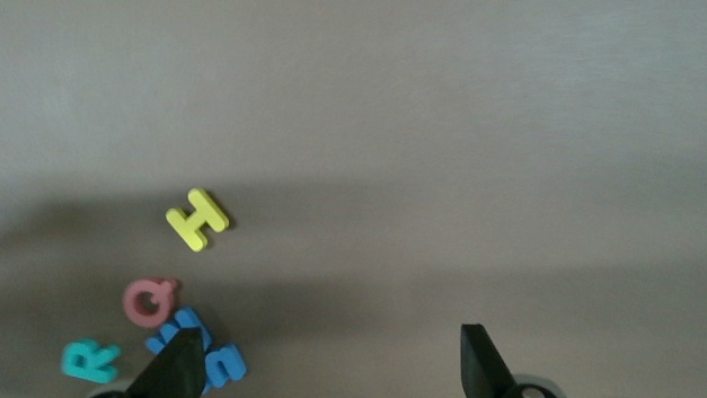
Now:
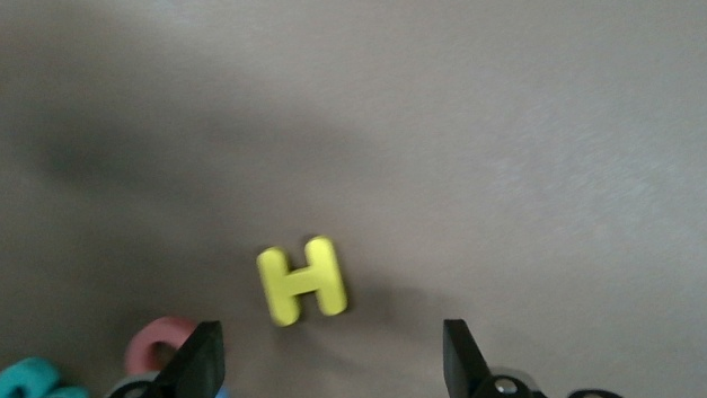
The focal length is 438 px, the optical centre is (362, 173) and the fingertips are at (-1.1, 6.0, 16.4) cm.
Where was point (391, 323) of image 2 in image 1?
[272, 223]
